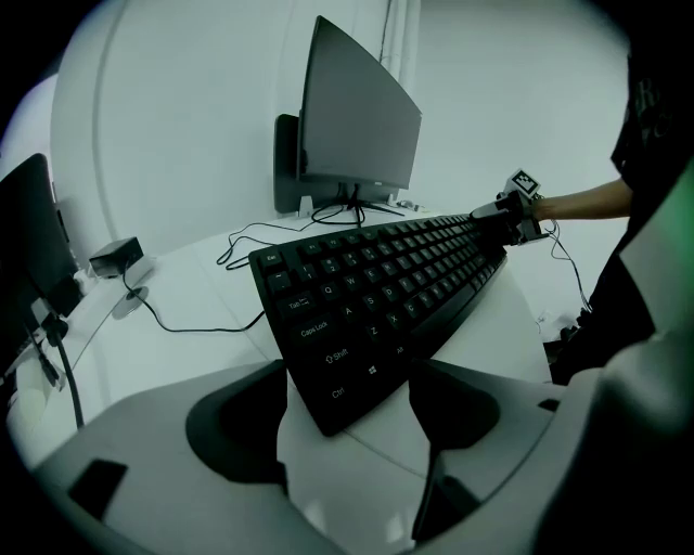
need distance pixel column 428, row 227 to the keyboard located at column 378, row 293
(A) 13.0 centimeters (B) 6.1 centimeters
(A) 13.0 centimeters
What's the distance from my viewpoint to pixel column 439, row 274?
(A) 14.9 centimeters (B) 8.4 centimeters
(A) 14.9 centimeters
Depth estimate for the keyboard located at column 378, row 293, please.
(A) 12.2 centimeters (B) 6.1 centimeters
(A) 12.2 centimeters
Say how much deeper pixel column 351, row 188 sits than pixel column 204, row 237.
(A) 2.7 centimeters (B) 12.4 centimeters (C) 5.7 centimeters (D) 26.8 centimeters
(D) 26.8 centimeters
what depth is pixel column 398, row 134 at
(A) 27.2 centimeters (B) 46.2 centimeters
(B) 46.2 centimeters
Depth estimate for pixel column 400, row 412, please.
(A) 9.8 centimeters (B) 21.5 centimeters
(A) 9.8 centimeters
